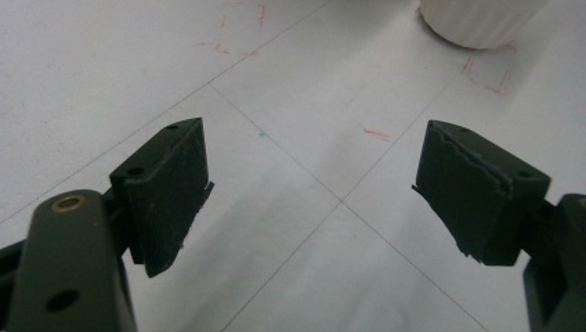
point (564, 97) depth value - 0.173 meters
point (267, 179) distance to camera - 0.138 meters
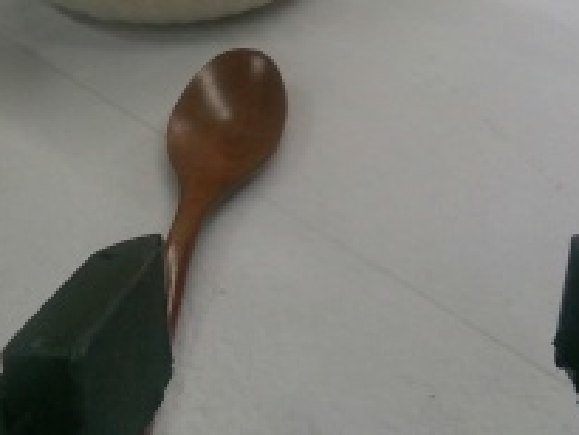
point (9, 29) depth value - 0.287 meters
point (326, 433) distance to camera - 0.156 meters
